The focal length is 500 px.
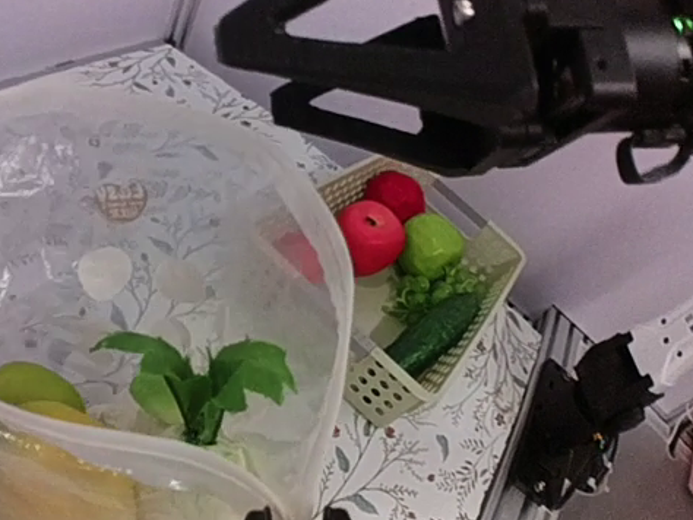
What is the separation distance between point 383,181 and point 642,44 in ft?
1.466

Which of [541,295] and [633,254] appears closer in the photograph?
[633,254]

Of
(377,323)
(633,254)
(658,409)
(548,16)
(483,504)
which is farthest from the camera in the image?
(658,409)

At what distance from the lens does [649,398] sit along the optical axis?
0.404 m

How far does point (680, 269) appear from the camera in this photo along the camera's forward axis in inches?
22.74

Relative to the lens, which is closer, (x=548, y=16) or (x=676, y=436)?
(x=548, y=16)

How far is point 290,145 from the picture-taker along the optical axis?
0.648 metres

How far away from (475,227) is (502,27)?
0.503 m

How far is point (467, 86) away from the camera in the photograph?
0.104 metres

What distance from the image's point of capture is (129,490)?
13.5cm

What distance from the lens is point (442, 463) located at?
0.428 meters

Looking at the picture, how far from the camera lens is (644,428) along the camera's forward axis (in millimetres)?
612

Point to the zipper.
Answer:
[338,298]

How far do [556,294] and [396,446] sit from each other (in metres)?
0.390

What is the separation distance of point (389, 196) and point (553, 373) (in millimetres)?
297

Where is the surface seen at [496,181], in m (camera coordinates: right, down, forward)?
(0.204, -0.106, 0.653)

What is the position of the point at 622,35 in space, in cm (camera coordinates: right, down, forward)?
(6.8, -5.4, 10.1)

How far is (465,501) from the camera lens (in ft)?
1.349
